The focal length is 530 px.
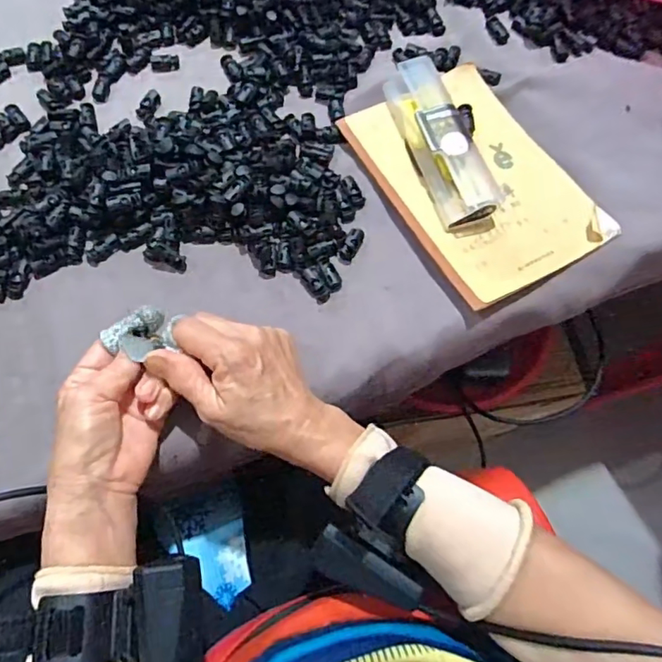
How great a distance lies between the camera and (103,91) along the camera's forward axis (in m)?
0.471

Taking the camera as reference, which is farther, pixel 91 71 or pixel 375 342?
pixel 91 71

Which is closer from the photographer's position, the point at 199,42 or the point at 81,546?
the point at 81,546

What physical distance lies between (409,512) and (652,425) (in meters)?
0.742

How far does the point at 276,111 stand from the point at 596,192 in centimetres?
29.0

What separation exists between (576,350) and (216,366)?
0.476m

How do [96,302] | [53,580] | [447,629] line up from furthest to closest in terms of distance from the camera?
[96,302] > [447,629] > [53,580]

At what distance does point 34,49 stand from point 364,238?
36.5cm

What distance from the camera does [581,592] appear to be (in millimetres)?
301

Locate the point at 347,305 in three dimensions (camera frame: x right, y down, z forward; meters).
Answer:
(0.012, -0.021, 0.424)

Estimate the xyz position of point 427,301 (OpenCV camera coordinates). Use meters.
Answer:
(0.075, -0.025, 0.427)

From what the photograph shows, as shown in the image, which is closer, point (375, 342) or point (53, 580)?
point (53, 580)

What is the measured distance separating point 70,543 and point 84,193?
0.856 ft

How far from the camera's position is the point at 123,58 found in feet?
1.583

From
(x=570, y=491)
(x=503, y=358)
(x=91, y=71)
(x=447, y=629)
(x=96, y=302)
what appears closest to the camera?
(x=447, y=629)

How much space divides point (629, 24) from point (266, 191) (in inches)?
15.48

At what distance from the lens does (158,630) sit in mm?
285

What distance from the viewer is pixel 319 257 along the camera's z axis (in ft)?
1.405

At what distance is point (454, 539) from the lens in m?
0.318

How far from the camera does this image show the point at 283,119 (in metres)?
0.472

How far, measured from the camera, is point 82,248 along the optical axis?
0.410m

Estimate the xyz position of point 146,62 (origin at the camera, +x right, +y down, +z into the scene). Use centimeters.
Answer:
(-17.8, -25.9, 48.2)

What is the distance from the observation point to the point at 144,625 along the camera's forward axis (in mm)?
287
